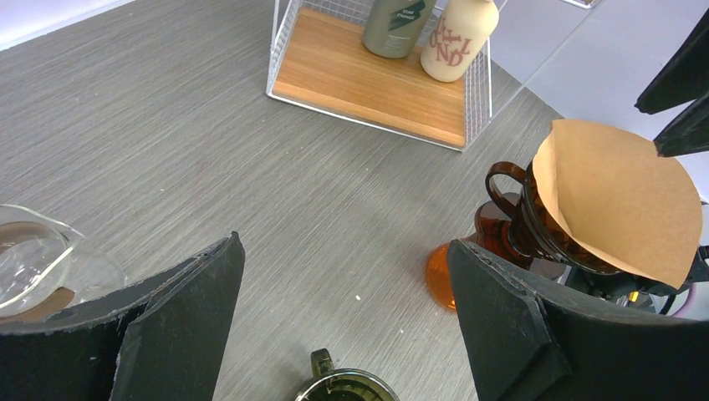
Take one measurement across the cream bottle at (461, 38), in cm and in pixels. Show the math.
Real span ≈ 7.3 cm
Endpoints: (438, 23), (479, 50)
Span in the image = √((479 - 438)² + (50 - 23)²) = 49 px
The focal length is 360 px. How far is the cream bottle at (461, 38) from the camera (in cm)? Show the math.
Distance from the camera = focal length · real span / span in the image = 360 · 7.3 / 49 = 53.6 cm
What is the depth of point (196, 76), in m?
0.487
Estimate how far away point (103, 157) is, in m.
0.407
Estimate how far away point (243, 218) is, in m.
0.419
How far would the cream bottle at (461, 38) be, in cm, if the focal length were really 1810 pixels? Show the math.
Distance from the camera = focal length · real span / span in the image = 1810 · 7.3 / 49 = 269.7 cm
